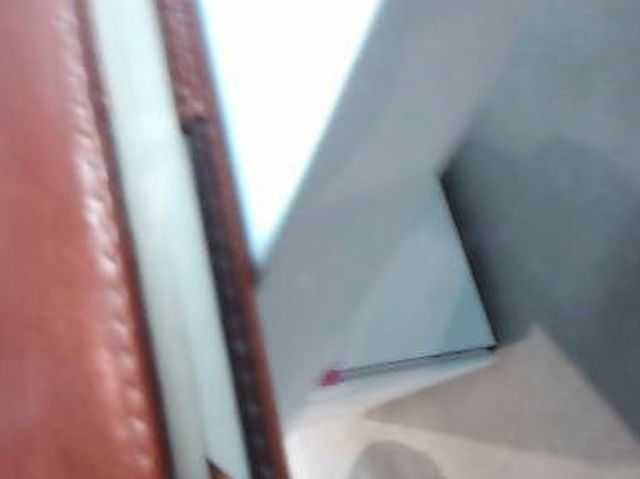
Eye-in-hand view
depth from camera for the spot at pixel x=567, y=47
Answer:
93.3 cm.
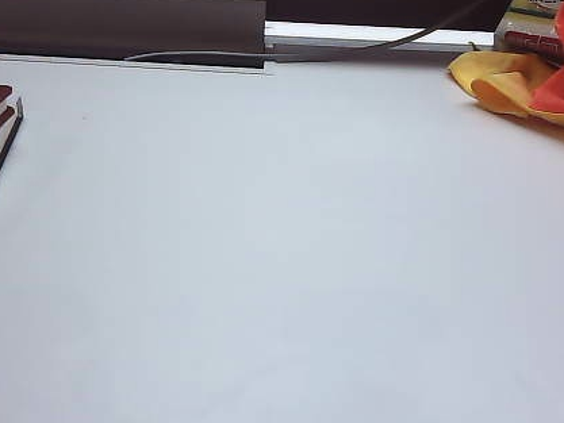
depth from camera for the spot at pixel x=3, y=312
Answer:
32.8 cm.
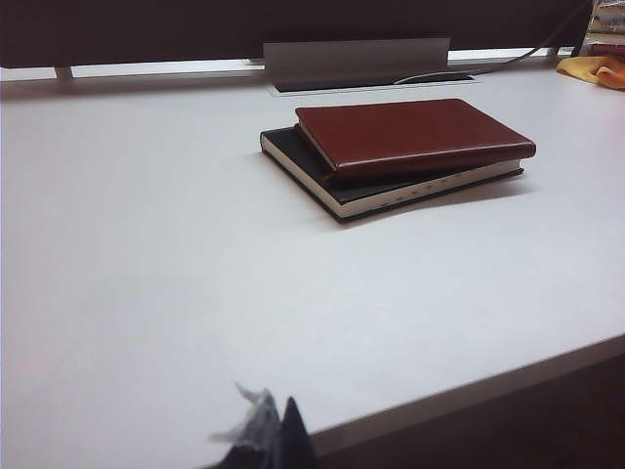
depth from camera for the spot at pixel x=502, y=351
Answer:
28.5 cm.
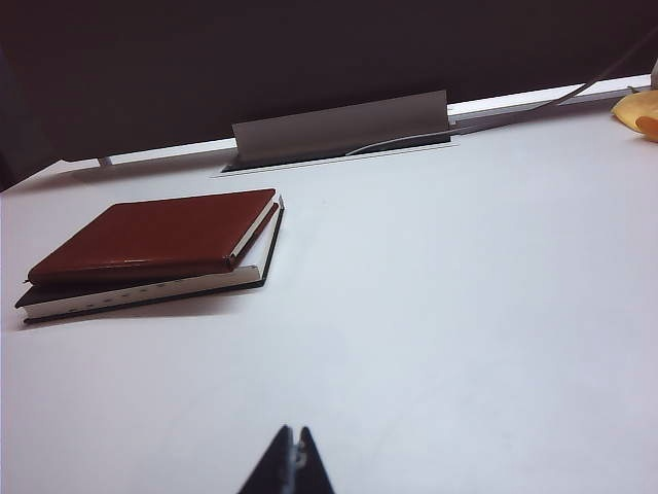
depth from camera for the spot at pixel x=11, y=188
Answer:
96.0 cm.
